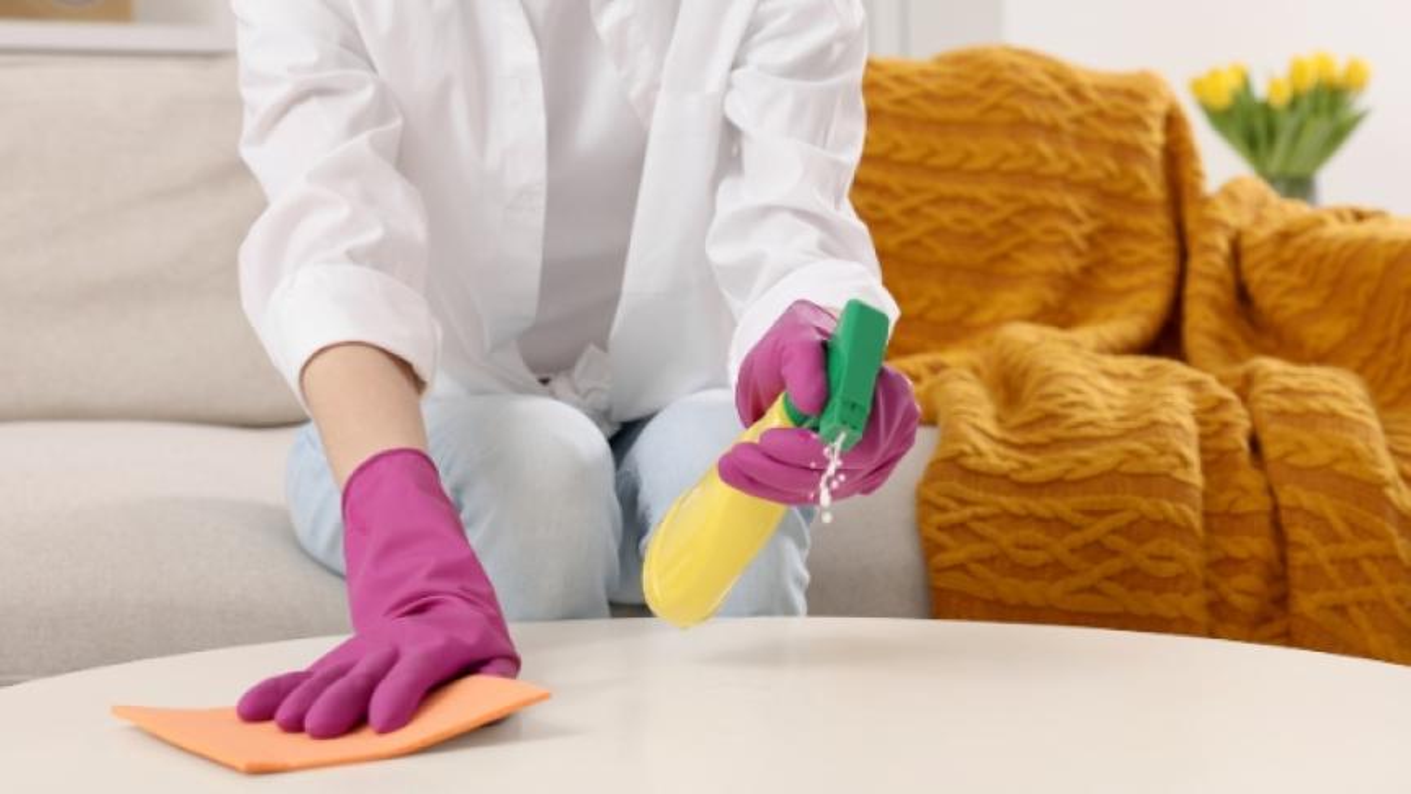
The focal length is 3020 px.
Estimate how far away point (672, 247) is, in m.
2.425
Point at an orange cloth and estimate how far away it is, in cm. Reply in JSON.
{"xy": [348, 747], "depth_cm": 170.4}
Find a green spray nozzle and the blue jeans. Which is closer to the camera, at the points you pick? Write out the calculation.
Green spray nozzle: at (848, 376), depth ≈ 183.0 cm
Blue jeans: at (562, 499), depth ≈ 224.6 cm
Compare the depths: 183.0 < 224.6
Closer to the camera: green spray nozzle
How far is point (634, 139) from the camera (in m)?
2.488
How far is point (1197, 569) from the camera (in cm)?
268.9
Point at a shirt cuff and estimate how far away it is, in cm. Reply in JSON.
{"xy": [347, 319], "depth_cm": 208.5}
